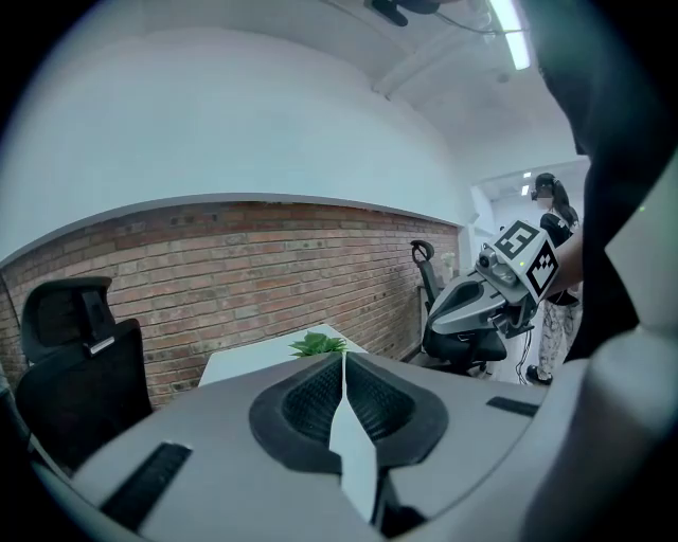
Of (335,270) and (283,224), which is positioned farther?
(335,270)

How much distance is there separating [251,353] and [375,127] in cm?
175.7

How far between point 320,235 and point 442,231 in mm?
1852

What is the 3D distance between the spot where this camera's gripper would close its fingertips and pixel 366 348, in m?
1.16

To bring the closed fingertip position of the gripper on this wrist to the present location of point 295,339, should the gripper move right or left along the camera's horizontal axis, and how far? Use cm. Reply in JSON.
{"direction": "left", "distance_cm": 24.2}

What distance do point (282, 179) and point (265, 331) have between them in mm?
762

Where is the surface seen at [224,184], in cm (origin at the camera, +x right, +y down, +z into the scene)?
(-49.2, -37.0, 53.0)

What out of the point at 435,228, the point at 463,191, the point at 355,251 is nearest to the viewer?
the point at 355,251

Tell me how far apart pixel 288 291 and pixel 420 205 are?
134.0 cm

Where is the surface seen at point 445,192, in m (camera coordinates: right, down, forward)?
(1.359, -1.062, 1.751)

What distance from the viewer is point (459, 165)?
2.15 m

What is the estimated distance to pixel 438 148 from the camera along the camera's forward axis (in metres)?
1.78

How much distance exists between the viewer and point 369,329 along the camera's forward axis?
3.776 ft

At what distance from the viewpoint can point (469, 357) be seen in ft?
2.45

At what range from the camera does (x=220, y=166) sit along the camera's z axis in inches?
20.21

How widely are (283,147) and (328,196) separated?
1.149 ft

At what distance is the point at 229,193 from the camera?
0.55m

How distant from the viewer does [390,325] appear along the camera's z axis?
4.245ft

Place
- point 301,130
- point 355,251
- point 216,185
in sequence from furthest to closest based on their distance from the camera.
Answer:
point 355,251, point 301,130, point 216,185

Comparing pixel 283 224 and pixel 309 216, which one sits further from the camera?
pixel 309 216

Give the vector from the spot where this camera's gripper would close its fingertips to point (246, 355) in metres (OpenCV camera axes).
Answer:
(-0.431, 0.313, 0.492)

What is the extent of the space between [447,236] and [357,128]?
1905 millimetres

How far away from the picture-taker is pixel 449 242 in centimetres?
210.4

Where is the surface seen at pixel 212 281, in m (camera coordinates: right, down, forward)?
(-0.595, 0.038, 0.619)

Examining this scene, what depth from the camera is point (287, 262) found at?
0.82 meters

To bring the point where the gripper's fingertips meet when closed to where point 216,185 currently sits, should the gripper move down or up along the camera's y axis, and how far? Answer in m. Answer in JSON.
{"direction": "up", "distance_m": 0.415}
